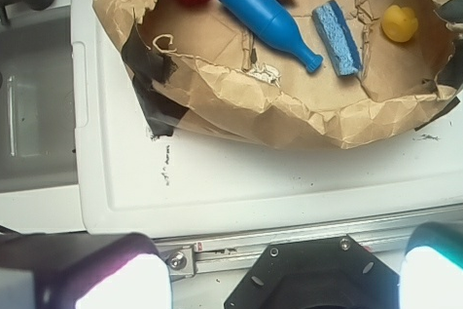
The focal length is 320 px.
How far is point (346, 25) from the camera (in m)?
0.28
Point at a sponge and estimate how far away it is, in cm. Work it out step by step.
Position in the image: (337, 39)
Edges: (322, 5), (352, 74)
Apparent size = √((352 - 322)² + (74 - 5)²) = 75 px
True size ≈ 6.7 cm
Distance = focal length · true size / apparent size = 320 · 6.7 / 75 = 28.6 cm
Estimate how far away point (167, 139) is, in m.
0.29
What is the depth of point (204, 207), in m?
0.28
